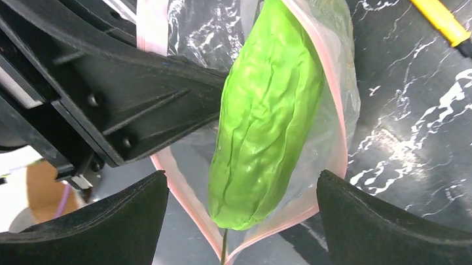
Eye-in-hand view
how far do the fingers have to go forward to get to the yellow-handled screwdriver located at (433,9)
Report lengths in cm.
Something like 21.8 cm.
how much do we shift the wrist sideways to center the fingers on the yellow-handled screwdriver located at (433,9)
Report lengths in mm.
About 208 mm right.
